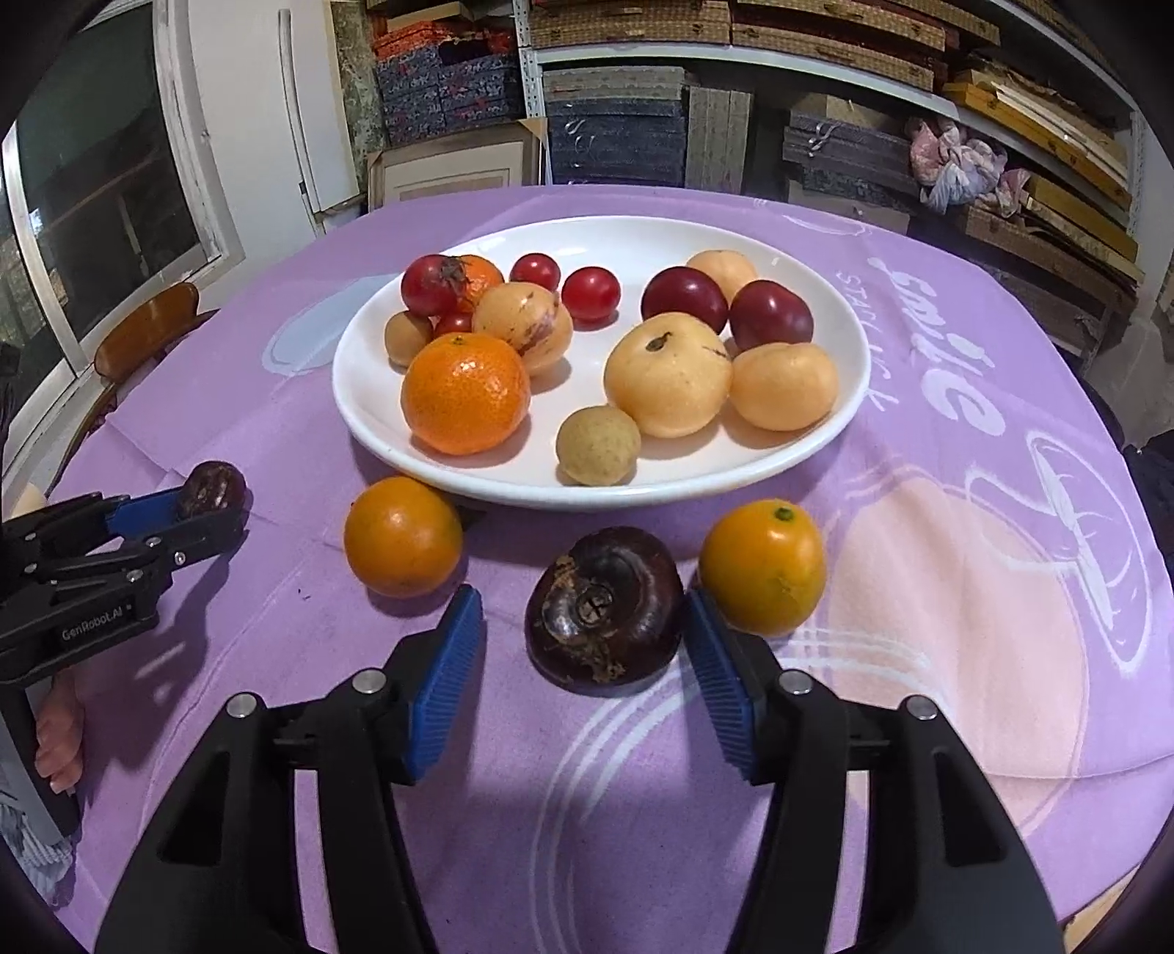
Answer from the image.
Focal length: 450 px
I'd like to know the width of the orange fruit at <467, 385>. A rough figure will do.
The true width of the orange fruit at <467, 385> is 5 centimeters.

How far is the dark fruit at <601, 610> from where the picture was taken? A rough figure will do.
The depth of the dark fruit at <601, 610> is 11 centimeters.

Looking at the picture, what's the actual width of the dark fruit at <601, 610>? A rough figure will do.
The dark fruit at <601, 610> has a width of 4 centimeters.

Any idea how far the dark fruit at <601, 610> is from the white plate at <731, 448>? A rough figure will do.
The straight-line distance between the dark fruit at <601, 610> and the white plate at <731, 448> is 9 centimeters.

